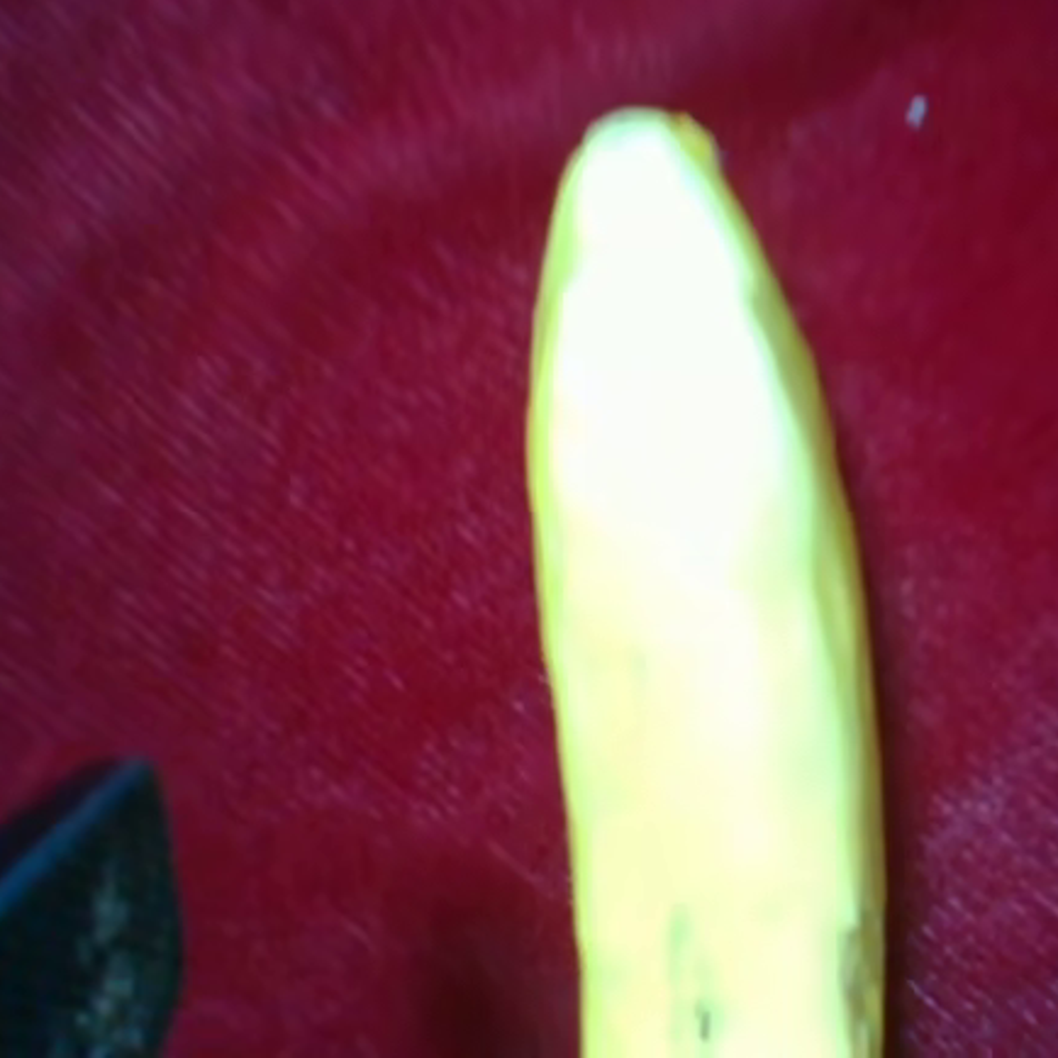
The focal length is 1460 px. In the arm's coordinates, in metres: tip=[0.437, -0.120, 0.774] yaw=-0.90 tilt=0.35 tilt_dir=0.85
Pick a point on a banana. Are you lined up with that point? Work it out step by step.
Banana: pixel (698, 593)
Going straight down, the gripper lands at: (738, 788)
Error right in the image ≈ -0.004 m
Error up in the image ≈ 0.020 m
Image right, in the arm's axes = (cos(yaw), sin(yaw)) = (cos(-0.90), sin(-0.90)) = (0.622, -0.783)
Image up, in the arm's axes = (-sin(yaw), cos(yaw)) = (0.783, 0.622)
Move = error right * image right + error up * image up = -0.004 * (0.622, -0.783) + 0.020 * (0.783, 0.622) = (0.013, 0.016) m
Goal = tip + move = (0.437, -0.120) + (0.013, 0.016) = (0.450, -0.104) m
Distance to move = sqrt(0.013^2 + 0.016^2) = 0.021 m
Lined up (within 0.02 m)? 0.021 >= 0.02, so no
